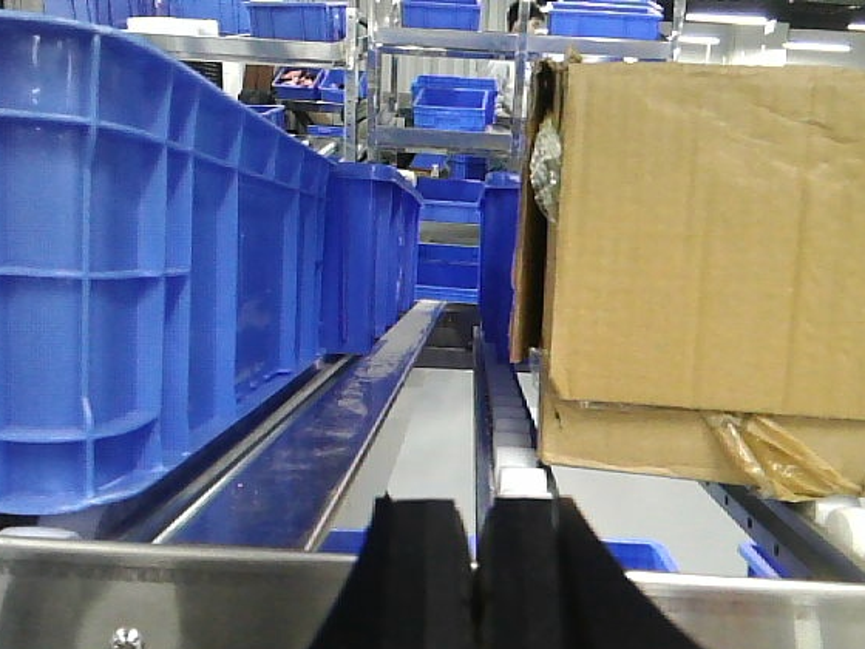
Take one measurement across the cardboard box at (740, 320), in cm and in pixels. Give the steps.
Real size ≈ 19.0 cm
Edge pixels: (738, 483), (744, 69)
Size in the image = √((744 - 738)² + (483 - 69)²) = 414 px
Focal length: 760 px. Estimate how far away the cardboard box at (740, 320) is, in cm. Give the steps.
Distance = focal length · real size / size in the image = 760 · 19.0 / 414 = 34.9 cm
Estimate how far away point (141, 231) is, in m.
0.29
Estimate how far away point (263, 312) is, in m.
0.46
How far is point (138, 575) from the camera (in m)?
0.20
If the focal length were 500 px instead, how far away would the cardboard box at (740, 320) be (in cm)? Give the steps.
Distance = focal length · real size / size in the image = 500 · 19.0 / 414 = 22.9 cm
